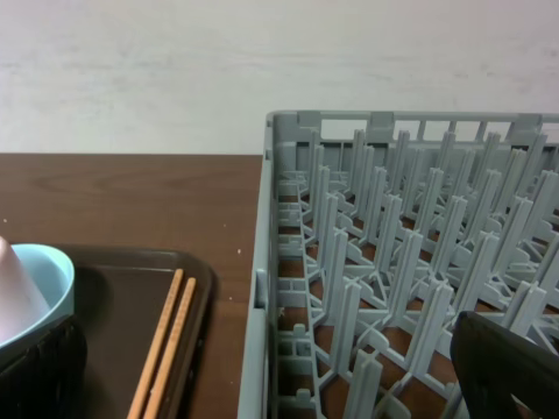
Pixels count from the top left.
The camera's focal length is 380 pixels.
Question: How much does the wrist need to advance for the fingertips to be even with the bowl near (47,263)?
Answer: 19.5 cm

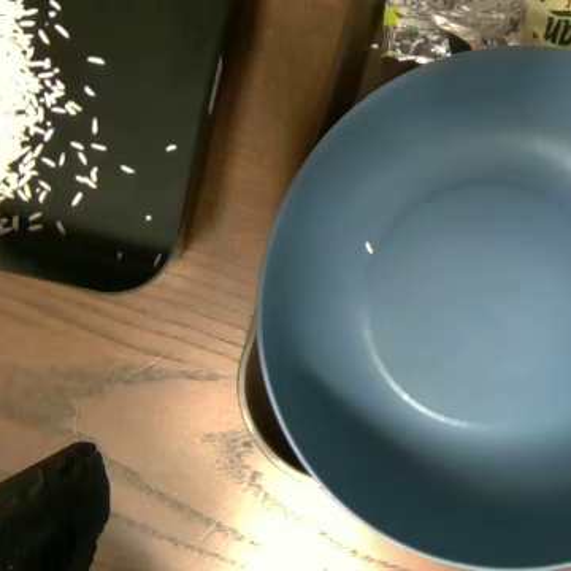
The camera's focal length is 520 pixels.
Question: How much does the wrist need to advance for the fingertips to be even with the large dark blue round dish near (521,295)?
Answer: 14.5 cm

